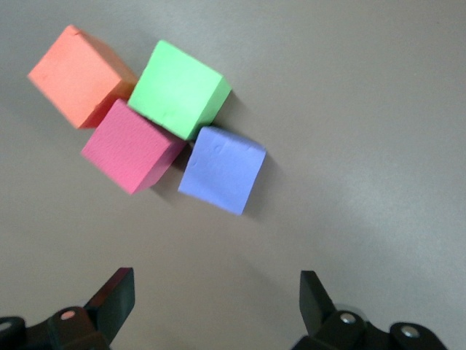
Q: For someone standing across from the camera and looking straight back at it, is the purple block at (x=226, y=160) to the right or left of the orange cube at (x=80, y=74)?
A: left
Q: To separate the pink block at (x=133, y=151) from the purple block at (x=226, y=160) by inserting the gripper between them, on which side of the pink block at (x=133, y=151) does it enter in the image, right or left?
A: right
Q: To have a horizontal scan of the image reach the orange cube at (x=80, y=74) before the green cube at (x=180, y=94), should it begin at the left or right edge?
A: left
